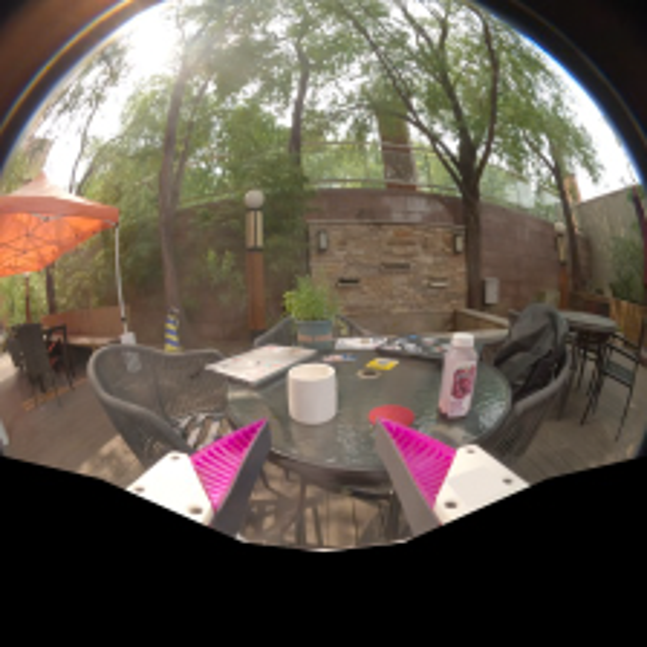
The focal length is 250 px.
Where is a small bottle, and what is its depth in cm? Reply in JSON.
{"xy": [460, 368], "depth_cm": 39.3}
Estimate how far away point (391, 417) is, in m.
0.437
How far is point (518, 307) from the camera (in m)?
3.479
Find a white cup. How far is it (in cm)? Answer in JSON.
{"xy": [310, 388], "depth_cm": 42.9}
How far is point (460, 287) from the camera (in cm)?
346.2
